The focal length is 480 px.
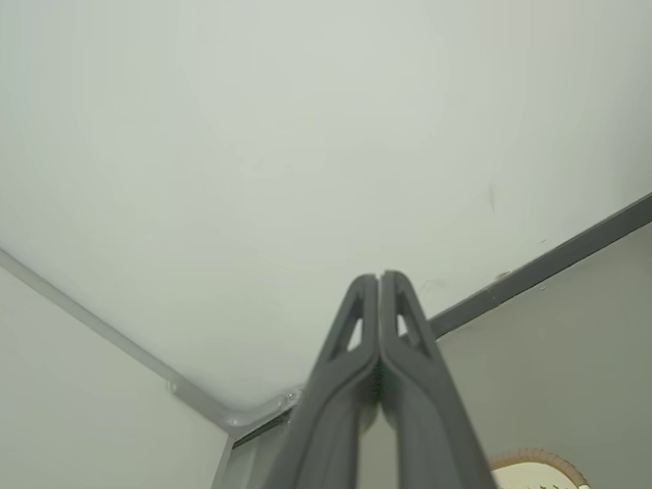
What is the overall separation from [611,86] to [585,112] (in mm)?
45

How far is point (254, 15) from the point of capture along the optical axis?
677mm

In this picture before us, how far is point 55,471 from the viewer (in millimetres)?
804

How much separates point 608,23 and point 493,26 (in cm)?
14.8

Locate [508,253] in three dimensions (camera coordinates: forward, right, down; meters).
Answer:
(0.832, 0.317, 0.015)

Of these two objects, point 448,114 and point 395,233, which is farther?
point 395,233

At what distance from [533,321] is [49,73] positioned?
2.799 feet

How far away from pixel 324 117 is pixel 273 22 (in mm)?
145

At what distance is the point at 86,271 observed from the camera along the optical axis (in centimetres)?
96.8

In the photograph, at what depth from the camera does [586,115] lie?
692 millimetres

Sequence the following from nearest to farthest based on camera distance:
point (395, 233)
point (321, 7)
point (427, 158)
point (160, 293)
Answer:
point (321, 7)
point (427, 158)
point (395, 233)
point (160, 293)

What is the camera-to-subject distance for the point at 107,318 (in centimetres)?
103.0

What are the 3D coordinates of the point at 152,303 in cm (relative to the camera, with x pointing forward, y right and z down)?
(99.1, -34.7, 11.9)

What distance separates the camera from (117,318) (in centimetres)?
102.7

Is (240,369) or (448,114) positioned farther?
(240,369)

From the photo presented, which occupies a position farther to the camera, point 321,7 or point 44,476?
point 44,476

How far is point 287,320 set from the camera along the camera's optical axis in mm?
975

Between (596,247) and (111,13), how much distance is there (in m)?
0.824

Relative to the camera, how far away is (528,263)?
836mm

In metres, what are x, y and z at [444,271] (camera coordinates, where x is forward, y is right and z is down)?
(0.868, 0.214, 0.050)

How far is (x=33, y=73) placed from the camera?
757mm

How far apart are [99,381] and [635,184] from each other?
3.343 feet

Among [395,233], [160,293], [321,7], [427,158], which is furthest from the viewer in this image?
[160,293]
